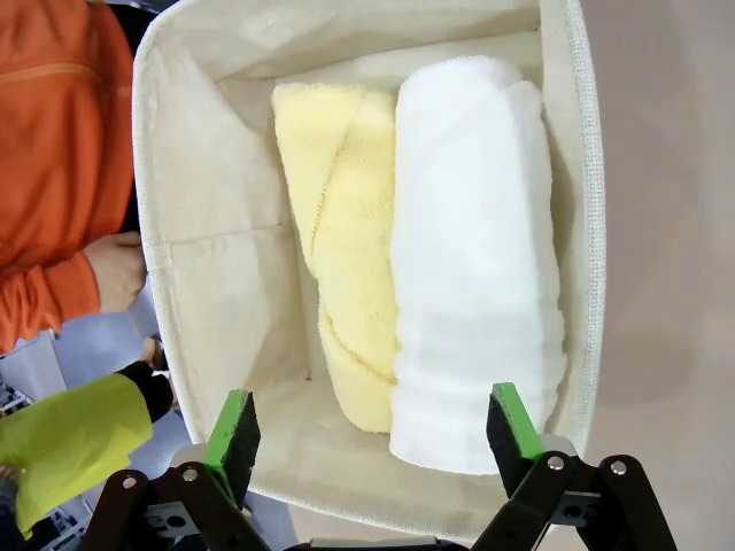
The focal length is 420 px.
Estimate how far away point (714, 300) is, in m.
0.22
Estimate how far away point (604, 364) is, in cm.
25.9
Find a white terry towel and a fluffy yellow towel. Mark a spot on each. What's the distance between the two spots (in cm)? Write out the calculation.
White terry towel: at (476, 272), depth: about 18.6 cm
Fluffy yellow towel: at (335, 131), depth: about 22.7 cm
Offset across the image: about 10.6 cm
Depth offset = 22.7 - 18.6 = 4.1 cm
Straight-line distance = sqrt(offset across the image^2 + depth offset^2) = sqrt(10.6^2 + 4.1^2) = 11.4 cm
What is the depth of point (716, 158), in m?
0.20
